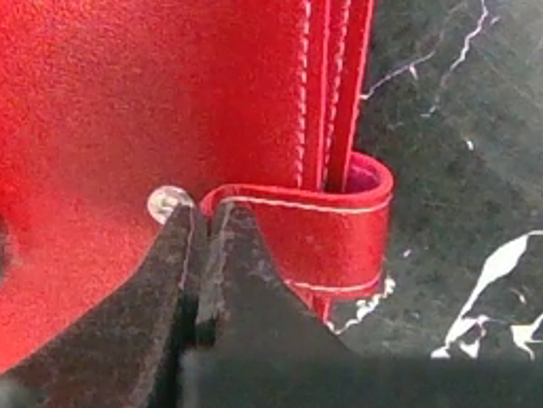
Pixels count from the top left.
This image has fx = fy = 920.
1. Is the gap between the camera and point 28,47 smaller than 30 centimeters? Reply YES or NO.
YES.
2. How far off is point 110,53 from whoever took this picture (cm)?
15.0 centimeters.
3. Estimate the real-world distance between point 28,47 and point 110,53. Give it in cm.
1.5 centimeters.
